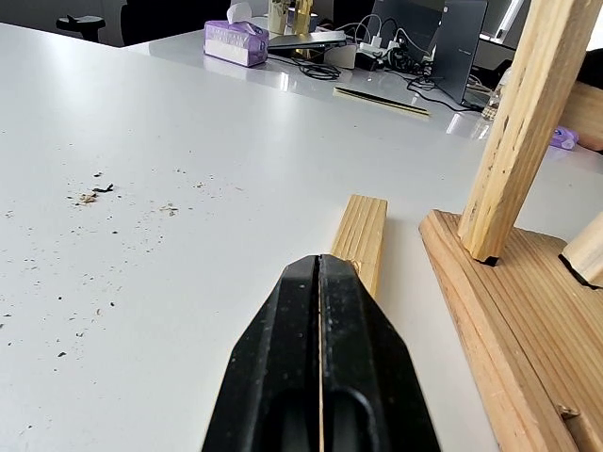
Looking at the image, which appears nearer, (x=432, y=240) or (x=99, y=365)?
(x=99, y=365)

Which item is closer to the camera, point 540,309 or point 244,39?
point 540,309

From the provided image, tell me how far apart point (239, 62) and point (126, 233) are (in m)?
0.545

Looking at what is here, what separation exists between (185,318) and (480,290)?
6.82 inches

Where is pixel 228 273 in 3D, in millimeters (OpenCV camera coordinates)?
(-51, 18, 173)

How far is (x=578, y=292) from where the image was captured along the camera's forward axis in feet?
0.668

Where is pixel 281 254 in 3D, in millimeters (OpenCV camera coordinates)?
(-21, 7, 197)

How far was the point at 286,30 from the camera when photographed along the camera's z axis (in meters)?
1.073

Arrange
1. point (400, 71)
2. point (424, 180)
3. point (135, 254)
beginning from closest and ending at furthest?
point (135, 254), point (424, 180), point (400, 71)

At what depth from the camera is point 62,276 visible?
0.147 m

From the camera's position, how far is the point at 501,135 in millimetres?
177

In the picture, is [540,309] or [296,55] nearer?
[540,309]

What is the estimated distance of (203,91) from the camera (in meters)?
0.412

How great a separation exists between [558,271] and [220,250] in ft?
0.819

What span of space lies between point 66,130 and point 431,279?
0.334 meters

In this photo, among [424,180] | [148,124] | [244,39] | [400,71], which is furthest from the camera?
[400,71]

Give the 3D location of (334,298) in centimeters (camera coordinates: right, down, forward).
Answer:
(0.6, 1.3, 7.2)

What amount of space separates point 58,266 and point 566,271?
0.338 metres

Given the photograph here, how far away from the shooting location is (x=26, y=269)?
0.476ft

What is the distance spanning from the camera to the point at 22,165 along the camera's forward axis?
0.204 meters

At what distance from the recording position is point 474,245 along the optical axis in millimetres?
204

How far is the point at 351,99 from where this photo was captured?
58.9 centimetres

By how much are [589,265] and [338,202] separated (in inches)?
7.81
